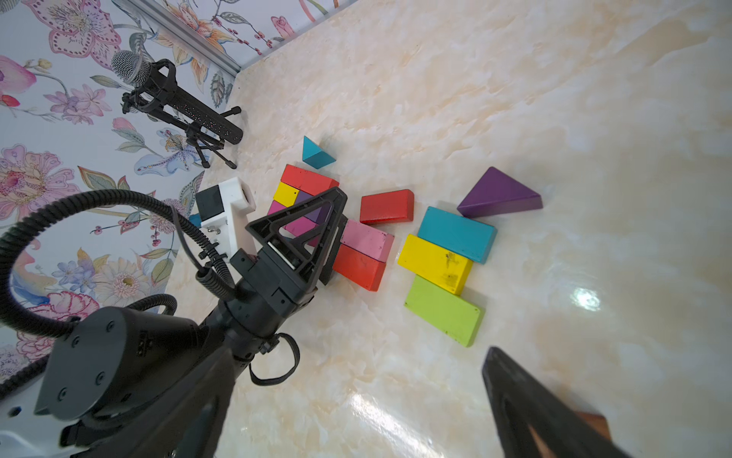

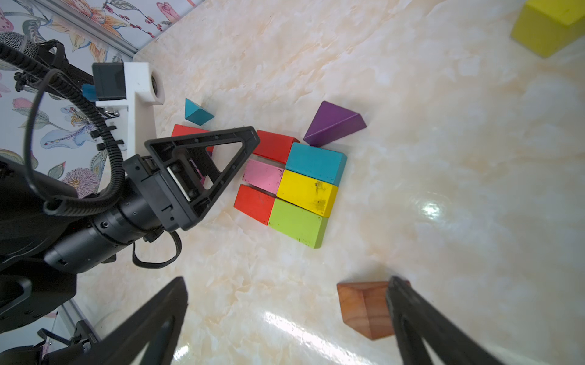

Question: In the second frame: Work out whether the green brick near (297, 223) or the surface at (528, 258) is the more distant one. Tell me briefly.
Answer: That would be the green brick near (297, 223).

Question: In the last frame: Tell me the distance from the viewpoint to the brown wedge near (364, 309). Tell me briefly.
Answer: Depth: 5.9 in.

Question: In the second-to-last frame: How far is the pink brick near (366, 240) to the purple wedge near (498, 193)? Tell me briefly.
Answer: roughly 5.3 in

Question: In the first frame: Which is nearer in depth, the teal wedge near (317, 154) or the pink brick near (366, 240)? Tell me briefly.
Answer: That would be the pink brick.

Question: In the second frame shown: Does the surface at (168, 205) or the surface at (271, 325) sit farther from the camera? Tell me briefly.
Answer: The surface at (271, 325) is deeper.

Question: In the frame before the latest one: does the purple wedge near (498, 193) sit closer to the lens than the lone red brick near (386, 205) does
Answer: Yes.

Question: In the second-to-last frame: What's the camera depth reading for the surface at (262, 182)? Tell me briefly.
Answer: It's 19.2 in away.

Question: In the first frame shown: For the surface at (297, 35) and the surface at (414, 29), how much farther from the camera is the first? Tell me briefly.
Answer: My estimate is 10.3 in.

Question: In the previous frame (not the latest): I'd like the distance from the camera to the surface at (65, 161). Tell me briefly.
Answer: The depth is 22.1 in.

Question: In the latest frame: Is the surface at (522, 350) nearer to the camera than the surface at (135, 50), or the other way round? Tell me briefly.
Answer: The surface at (522, 350).

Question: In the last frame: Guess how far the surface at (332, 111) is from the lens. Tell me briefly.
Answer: The surface at (332, 111) sits about 7.7 in away.

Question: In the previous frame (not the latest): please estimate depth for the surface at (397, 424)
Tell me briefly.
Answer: I'd say 8.9 in.

